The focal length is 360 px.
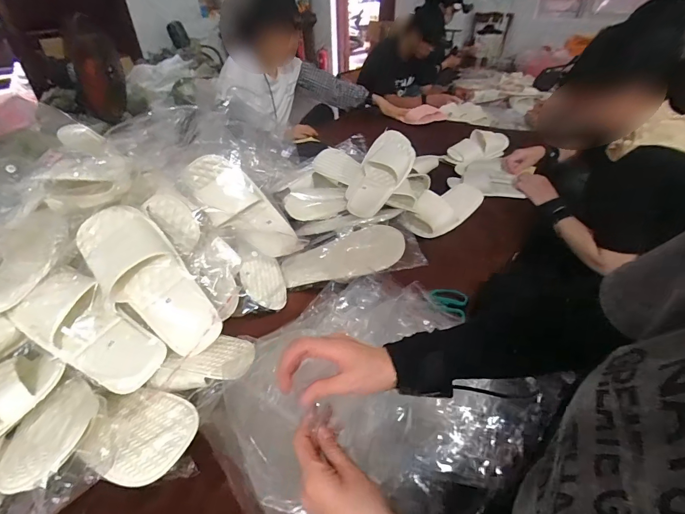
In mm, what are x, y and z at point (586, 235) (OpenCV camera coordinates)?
(632, -56, 947)

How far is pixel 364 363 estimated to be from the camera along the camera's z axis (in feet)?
1.30

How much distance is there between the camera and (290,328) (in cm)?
60.9

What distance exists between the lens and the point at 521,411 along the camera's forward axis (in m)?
0.53

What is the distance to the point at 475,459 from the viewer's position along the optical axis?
47.7cm

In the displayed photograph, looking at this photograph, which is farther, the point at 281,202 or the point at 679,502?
the point at 281,202

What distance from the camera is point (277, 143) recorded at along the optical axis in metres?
1.14

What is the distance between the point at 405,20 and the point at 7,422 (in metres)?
2.55

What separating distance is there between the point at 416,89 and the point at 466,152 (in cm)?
148.0

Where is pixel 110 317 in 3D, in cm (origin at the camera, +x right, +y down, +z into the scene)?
(-35.7, 9.4, 56.1)

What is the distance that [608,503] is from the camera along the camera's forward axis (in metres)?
0.23

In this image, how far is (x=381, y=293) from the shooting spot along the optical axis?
0.68 metres

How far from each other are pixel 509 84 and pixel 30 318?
254.7cm

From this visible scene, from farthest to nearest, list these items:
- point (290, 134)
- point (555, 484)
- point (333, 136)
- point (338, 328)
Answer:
point (333, 136) → point (290, 134) → point (338, 328) → point (555, 484)

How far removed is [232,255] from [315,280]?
6.55 inches

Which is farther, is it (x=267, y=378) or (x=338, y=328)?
(x=338, y=328)

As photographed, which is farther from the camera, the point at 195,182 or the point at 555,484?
the point at 195,182

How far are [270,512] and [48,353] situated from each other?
0.38 meters

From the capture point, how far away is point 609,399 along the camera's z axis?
0.883ft

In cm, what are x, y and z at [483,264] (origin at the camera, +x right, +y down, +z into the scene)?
(33.2, 1.7, 86.2)

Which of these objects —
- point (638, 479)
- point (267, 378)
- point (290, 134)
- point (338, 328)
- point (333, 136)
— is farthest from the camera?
point (333, 136)

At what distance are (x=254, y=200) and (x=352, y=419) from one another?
40.6cm

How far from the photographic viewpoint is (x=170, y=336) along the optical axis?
536mm
